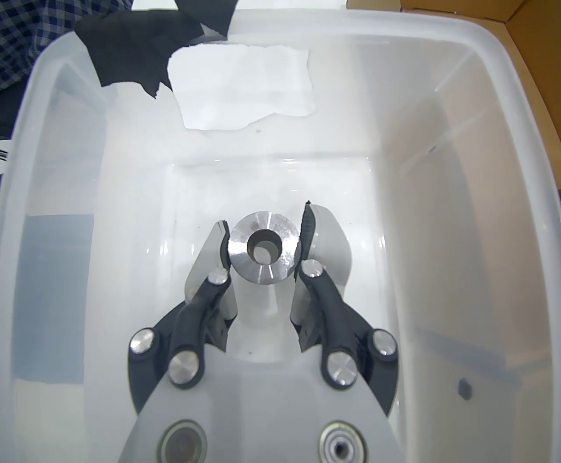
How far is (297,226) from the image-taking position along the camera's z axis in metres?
0.16

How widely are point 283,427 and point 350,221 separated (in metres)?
0.14

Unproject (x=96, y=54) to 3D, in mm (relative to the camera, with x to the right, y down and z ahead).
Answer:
(-77, -74, 84)

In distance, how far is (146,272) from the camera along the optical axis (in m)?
0.15

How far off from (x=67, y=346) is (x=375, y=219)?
251mm

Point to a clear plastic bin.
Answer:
(442, 184)

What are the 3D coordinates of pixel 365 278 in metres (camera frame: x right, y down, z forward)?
(0.069, 0.041, 0.155)

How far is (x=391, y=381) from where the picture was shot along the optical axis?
0.06 meters

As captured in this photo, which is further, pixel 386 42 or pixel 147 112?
pixel 147 112

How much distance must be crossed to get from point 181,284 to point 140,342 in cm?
9.0

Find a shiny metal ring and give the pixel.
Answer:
[285, 256]

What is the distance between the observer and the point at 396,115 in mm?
128

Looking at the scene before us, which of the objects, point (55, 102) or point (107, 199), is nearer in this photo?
point (55, 102)

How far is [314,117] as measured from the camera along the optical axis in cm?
13.0

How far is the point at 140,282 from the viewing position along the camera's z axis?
15.4cm

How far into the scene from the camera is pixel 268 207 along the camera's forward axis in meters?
0.17

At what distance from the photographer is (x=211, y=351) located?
0.06 metres

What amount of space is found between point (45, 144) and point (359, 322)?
0.453ft

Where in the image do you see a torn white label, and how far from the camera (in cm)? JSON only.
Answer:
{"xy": [246, 87], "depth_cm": 10.6}

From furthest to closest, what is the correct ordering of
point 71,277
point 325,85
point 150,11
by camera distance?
point 71,277 → point 325,85 → point 150,11
